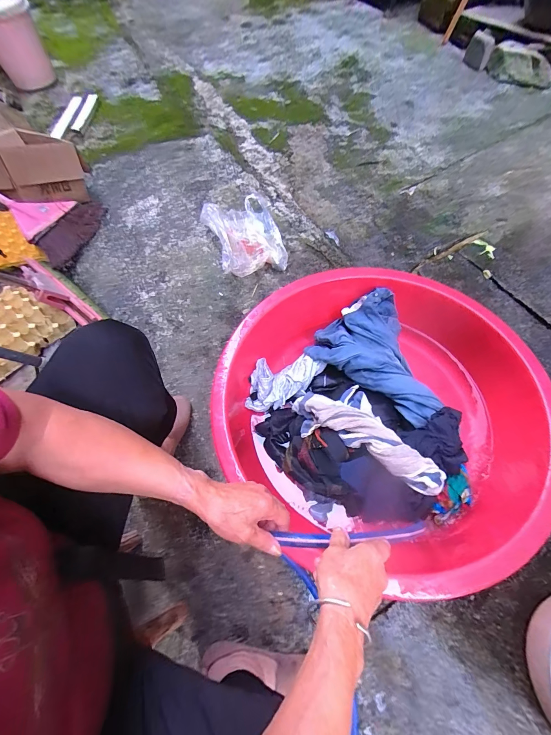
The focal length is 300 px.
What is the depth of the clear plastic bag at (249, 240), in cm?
106.2
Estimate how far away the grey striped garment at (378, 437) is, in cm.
63.2
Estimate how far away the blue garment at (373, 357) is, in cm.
75.2
